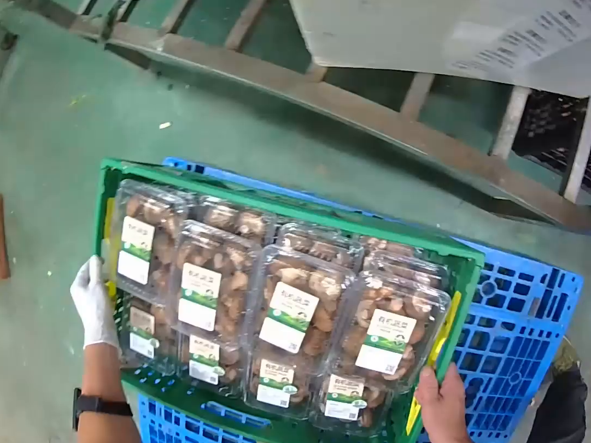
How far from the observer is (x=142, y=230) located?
458 mm

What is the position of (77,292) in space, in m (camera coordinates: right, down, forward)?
(-0.351, 0.112, 0.443)

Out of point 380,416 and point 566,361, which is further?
point 566,361

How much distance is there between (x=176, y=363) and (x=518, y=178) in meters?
0.670

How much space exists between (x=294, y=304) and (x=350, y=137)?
45.1 cm

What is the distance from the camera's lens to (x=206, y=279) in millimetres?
446

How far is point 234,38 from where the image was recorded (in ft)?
1.488

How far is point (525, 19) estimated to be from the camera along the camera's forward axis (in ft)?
0.643

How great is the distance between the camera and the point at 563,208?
386mm

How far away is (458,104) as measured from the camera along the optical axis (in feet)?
2.233

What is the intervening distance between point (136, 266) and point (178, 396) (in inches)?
10.32

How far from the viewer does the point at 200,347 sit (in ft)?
1.753

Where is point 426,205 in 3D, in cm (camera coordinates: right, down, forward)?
(30.7, -3.7, 74.6)

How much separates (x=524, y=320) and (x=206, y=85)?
967 mm

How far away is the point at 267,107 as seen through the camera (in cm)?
77.3

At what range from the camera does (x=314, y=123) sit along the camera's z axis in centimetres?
75.3

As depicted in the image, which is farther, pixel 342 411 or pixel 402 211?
pixel 402 211

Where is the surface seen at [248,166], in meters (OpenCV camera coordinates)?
(-0.121, -0.136, 0.834)

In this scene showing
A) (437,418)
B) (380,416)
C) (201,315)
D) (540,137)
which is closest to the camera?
(437,418)

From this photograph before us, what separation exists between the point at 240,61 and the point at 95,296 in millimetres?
414

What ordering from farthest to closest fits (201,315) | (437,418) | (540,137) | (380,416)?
(540,137), (380,416), (201,315), (437,418)

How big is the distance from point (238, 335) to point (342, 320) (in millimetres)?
156
